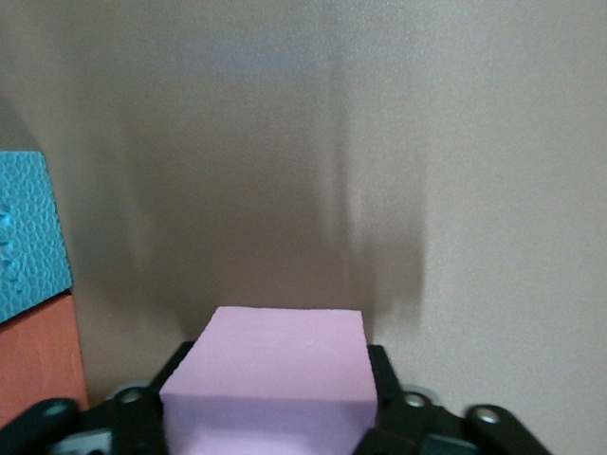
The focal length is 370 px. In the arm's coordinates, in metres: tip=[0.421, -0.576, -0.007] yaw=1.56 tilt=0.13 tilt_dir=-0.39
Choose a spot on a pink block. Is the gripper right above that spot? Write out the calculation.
Pink block: pixel (272, 381)
Going straight down, the gripper lands at: (283, 368)
Gap right in the picture ≈ 0.003 m
Gap up in the picture ≈ 0.027 m, after correcting for the viewing angle (in raw pixels, the point is below the landing spot)
Picture right, in the arm's axes = (cos(yaw), sin(yaw)) = (cos(1.56), sin(1.56)) = (0.011, 1.000)
Picture up, in the arm's axes = (-sin(yaw), cos(yaw)) = (-1.000, 0.011)
Move = gap right * picture right + gap up * picture up = 0.003 * (0.011, 1.000) + 0.027 * (-1.000, 0.011) = (-0.027, 0.003) m
Goal = tip + move = (0.421, -0.576) + (-0.027, 0.003) = (0.394, -0.573) m
Length of the move = sqrt((-0.027)^2 + 0.003^2) = 0.027 m
Lined up (within 0.02 m)? 0.027 >= 0.02, so no
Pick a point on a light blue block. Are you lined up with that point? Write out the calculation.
Light blue block: pixel (34, 267)
Going straight down, the gripper lands at: (283, 368)
Gap right in the picture ≈ -0.094 m
Gap up in the picture ≈ 0.054 m
Picture right, in the arm's axes = (cos(yaw), sin(yaw)) = (cos(1.56), sin(1.56)) = (0.011, 1.000)
Picture up, in the arm's axes = (-sin(yaw), cos(yaw)) = (-1.000, 0.011)
Move = gap right * picture right + gap up * picture up = -0.094 * (0.011, 1.000) + 0.054 * (-1.000, 0.011) = (-0.055, -0.093) m
Goal = tip + move = (0.421, -0.576) + (-0.055, -0.093) = (0.366, -0.669) m
Length of the move = sqrt((-0.055)^2 + (-0.093)^2) = 0.108 m
Lined up (within 0.02 m)? 0.108 >= 0.02, so no
